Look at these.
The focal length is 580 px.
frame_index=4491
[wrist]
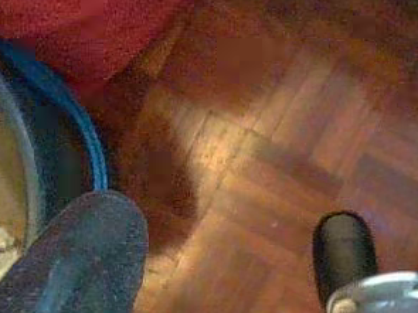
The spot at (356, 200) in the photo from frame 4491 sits 62.4 cm from the camera.
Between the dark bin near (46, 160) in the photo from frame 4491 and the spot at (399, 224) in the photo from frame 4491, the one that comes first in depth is the dark bin near (46, 160) in the photo from frame 4491.
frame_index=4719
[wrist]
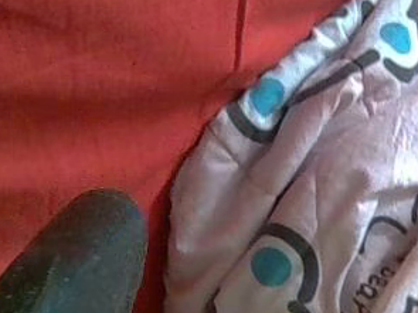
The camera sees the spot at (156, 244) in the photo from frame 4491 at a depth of 66.2 cm.
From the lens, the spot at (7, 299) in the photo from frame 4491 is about 6.9 cm away.
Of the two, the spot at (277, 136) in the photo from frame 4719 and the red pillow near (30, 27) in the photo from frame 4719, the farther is the spot at (277, 136) in the photo from frame 4719.
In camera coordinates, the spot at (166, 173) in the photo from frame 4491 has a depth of 66.1 cm.
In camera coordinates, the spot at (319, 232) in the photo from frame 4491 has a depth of 62.7 cm.
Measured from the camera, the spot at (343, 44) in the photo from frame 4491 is 62.7 cm away.
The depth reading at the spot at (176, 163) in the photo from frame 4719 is 35.9 cm.
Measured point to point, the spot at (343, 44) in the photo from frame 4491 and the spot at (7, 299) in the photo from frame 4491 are 60.1 cm apart.
